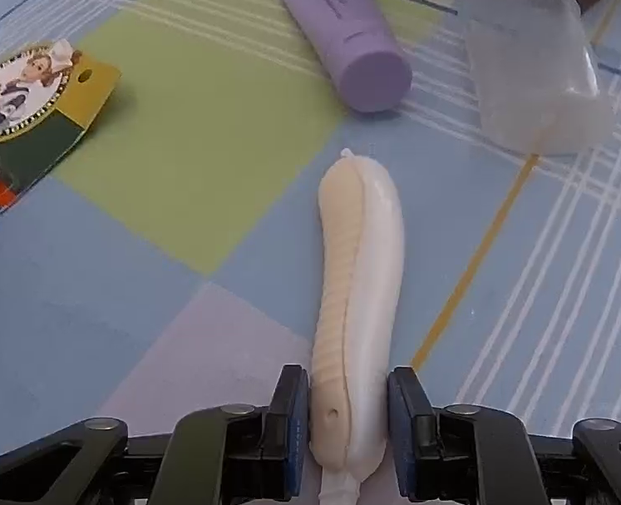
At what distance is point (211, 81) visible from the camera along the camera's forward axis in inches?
10.01

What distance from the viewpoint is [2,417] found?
177 millimetres

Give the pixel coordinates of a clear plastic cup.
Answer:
(532, 67)

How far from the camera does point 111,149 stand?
0.776 feet

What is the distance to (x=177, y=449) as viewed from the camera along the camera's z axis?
0.083m

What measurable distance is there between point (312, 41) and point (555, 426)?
0.572 ft

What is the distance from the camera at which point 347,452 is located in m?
0.134

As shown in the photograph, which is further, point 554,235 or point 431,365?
point 554,235

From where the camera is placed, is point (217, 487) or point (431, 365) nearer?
point (217, 487)

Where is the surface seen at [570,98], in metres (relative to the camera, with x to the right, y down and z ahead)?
(0.094, -0.056, 0.207)

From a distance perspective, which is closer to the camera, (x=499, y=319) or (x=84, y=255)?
(x=499, y=319)

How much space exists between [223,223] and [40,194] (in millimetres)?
79

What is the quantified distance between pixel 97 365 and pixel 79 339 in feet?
0.040

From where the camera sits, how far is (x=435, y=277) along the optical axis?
0.632 ft

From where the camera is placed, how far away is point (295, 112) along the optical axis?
0.239m

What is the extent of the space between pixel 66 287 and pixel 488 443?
0.160 metres

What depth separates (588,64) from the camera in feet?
0.703

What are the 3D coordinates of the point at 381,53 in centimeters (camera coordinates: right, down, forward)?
(2.5, -7.1, 21.4)

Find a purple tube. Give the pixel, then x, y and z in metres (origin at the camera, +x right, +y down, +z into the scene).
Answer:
[349, 42], at (0.014, -0.078, 0.222)
